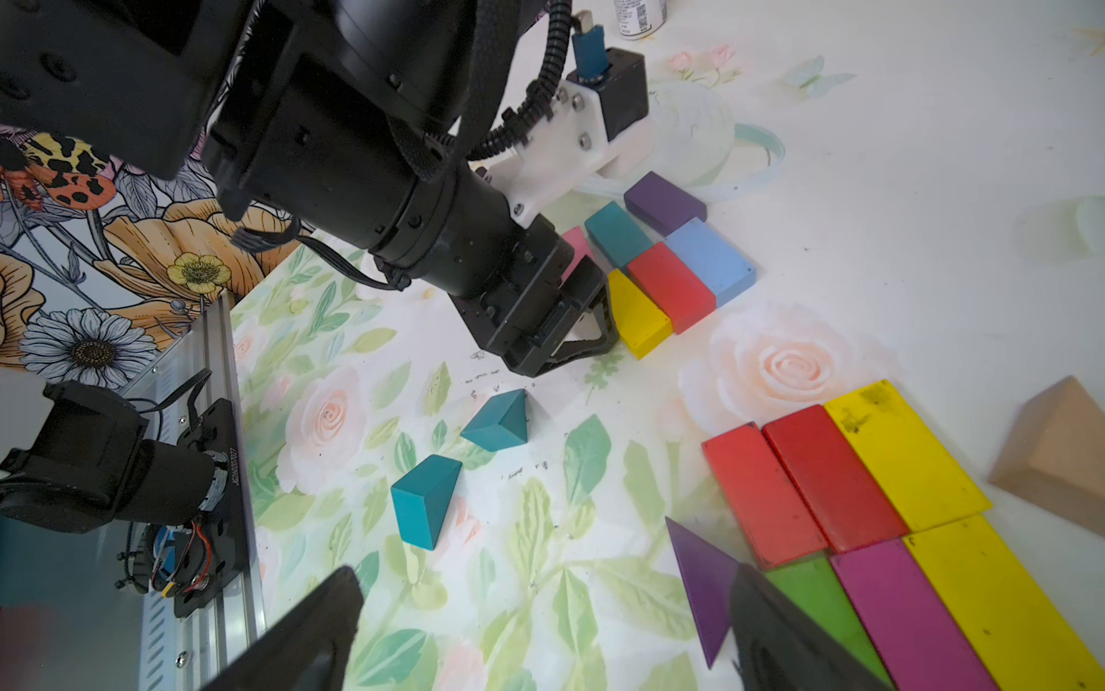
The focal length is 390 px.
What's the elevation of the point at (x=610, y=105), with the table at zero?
Its height is 122 millimeters.

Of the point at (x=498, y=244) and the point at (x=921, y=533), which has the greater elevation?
It's the point at (x=498, y=244).

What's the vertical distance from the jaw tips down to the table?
The tips are 135 millimeters up.

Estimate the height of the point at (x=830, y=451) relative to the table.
Its height is 16 millimeters.

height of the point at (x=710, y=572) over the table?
Its height is 30 millimeters.

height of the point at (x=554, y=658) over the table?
It's 0 millimeters up.

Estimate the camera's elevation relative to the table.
The camera is at 235 millimeters.

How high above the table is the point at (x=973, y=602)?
Its height is 16 millimeters.

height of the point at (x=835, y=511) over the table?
Its height is 16 millimeters.

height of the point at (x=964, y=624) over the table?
It's 15 millimeters up.

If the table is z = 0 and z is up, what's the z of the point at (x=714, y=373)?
Its height is 0 millimeters.

